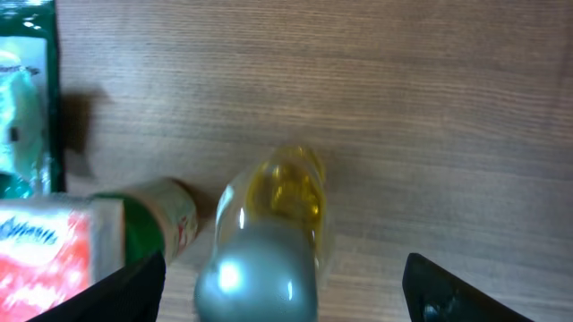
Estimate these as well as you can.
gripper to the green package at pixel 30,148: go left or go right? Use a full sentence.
The green package at pixel 30,148 lies to the gripper's left.

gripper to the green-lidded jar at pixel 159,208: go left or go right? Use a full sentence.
The green-lidded jar at pixel 159,208 lies to the gripper's left.

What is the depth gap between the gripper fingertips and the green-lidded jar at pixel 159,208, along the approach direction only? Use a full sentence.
The along-axis distance from the fingertips to the green-lidded jar at pixel 159,208 works out to 8.5 cm.

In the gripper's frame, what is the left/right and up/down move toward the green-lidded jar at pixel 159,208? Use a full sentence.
The sideways and vertical offset from the gripper's axis to the green-lidded jar at pixel 159,208 is 8.1 cm to the left and 3.6 cm down.

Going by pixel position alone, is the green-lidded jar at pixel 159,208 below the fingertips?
No.

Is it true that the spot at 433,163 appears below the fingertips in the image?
No.

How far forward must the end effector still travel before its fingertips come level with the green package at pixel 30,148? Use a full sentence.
The fingertips would come level with the green package at pixel 30,148 after a forward move of 12.6 cm.

